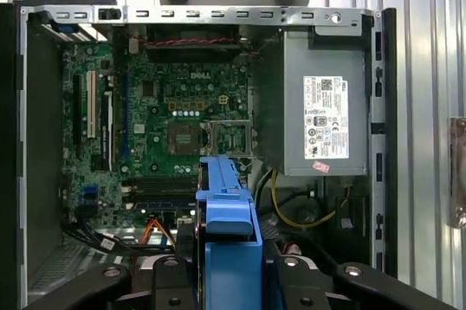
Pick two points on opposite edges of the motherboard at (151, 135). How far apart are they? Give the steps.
Real size ≈ 24.5 cm
Endpoints: (63, 135), (252, 136)
Size in pixels = √((252 − 63)² + (136 − 135)²) = 189 px
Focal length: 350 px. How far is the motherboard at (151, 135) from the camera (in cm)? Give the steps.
Distance = focal length × real size / size in pixels = 350 × 24.5 / 189 = 45.4 cm
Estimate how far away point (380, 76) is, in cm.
31.5
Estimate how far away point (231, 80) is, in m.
0.460
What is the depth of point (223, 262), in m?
0.127
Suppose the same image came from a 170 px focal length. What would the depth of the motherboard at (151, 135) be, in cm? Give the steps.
Distance = focal length × real size / size in pixels = 170 × 24.5 / 189 = 22.0 cm
